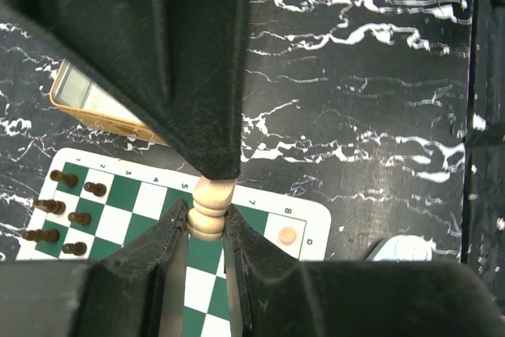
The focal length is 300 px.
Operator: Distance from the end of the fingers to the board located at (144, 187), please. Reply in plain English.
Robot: The distance from the fingertips to the board located at (144, 187) is 0.21 meters.
